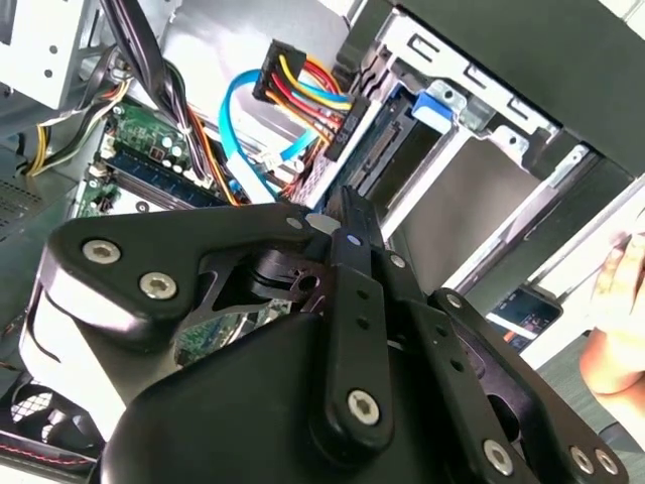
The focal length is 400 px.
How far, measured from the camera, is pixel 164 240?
0.268 ft

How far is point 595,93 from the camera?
0.145 m

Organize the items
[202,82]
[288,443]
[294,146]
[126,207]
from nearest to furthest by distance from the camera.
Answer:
[288,443] → [294,146] → [202,82] → [126,207]

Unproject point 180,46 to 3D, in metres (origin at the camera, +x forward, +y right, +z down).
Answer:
(0.298, -0.106, -0.145)

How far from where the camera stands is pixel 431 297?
0.120 m

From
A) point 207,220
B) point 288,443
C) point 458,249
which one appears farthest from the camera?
point 458,249

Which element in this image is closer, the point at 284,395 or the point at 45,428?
the point at 284,395

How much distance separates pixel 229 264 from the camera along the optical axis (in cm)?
9.8

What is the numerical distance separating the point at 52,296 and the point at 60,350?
1.1 cm

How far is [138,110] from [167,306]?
29.2cm

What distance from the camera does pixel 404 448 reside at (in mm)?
69

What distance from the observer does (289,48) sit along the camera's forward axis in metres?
0.157

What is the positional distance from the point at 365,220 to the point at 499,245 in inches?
3.12

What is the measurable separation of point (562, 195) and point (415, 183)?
0.062 meters

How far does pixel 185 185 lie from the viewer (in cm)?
32.5

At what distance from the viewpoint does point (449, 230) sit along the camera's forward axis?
0.848 feet

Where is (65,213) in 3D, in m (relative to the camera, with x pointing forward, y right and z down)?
(0.356, -0.231, -0.024)

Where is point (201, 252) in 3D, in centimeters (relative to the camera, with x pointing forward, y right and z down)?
(8.4, -2.5, 0.3)

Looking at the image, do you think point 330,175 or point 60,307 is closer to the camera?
point 60,307

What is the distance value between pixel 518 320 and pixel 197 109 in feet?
1.223

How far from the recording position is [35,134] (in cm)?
32.9

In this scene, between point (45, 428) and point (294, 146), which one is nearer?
point (294, 146)

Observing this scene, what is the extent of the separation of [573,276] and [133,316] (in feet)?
1.446
